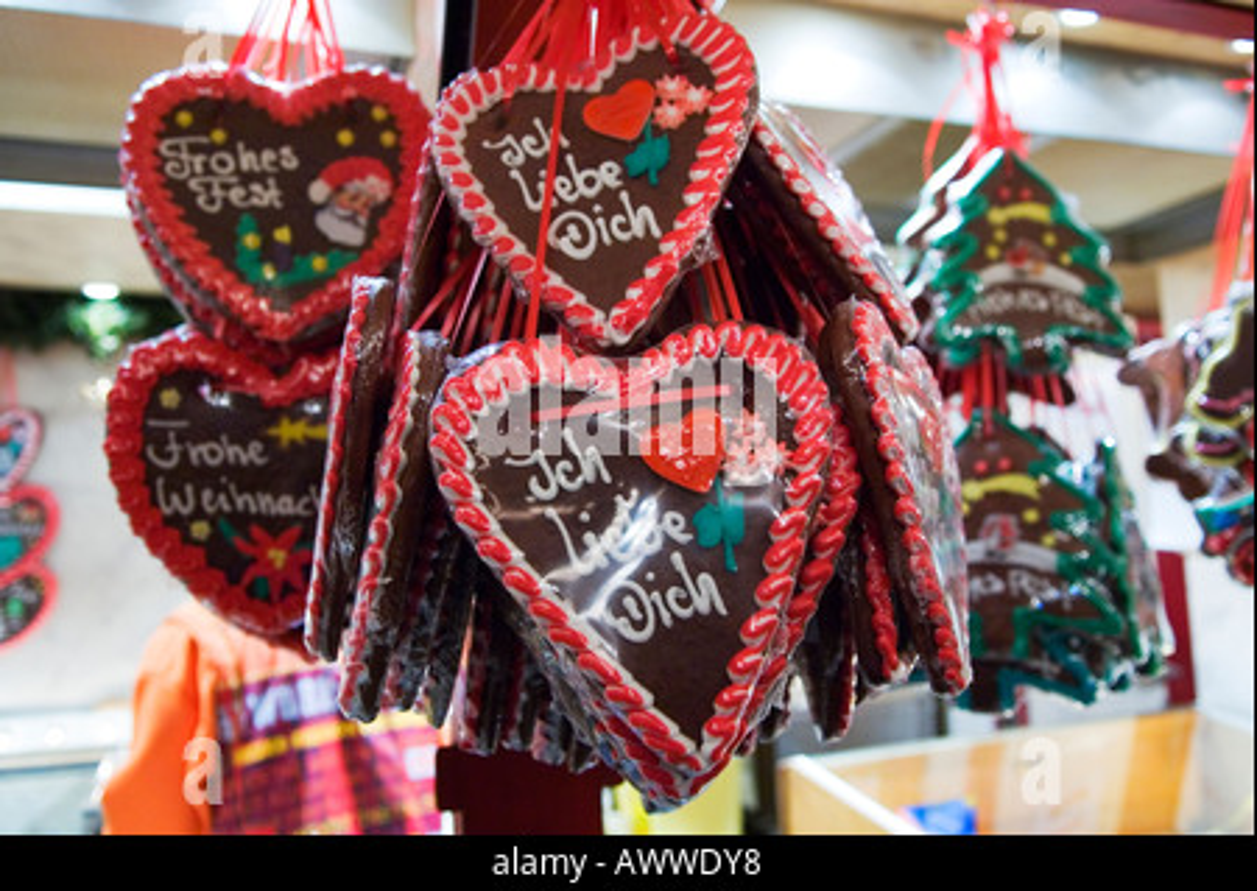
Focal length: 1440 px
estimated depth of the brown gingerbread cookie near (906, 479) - 20.0 inches.
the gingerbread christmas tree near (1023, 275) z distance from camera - 36.7 inches.
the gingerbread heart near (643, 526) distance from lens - 19.6 inches.
